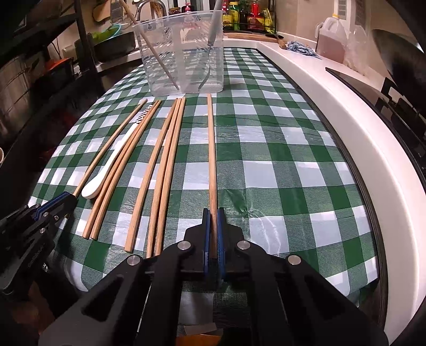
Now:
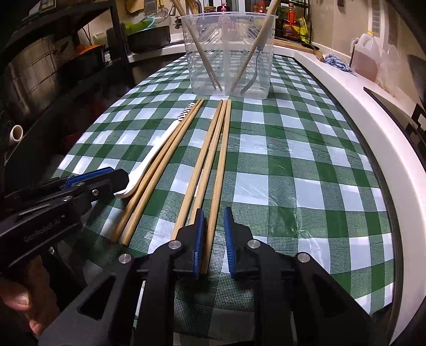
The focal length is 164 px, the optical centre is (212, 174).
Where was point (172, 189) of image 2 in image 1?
[129, 185]
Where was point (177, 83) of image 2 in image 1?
[139, 88]
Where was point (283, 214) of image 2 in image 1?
[231, 196]
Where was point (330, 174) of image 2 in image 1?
[284, 153]
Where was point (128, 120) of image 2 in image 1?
[94, 129]
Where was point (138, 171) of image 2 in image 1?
[101, 174]
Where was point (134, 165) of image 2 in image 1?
[99, 169]
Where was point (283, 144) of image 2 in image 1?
[233, 131]
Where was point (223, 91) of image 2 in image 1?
[180, 90]
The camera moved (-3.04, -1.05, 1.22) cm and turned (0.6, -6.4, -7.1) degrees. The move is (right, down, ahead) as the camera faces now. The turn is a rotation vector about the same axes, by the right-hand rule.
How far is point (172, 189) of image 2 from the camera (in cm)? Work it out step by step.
In image 1: (129, 185)
Lens distortion: too large to triangulate
Estimated depth ≈ 14.8 cm
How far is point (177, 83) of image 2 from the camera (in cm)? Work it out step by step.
In image 1: (139, 88)
Lens distortion: too large to triangulate
Estimated depth ≈ 32.7 cm
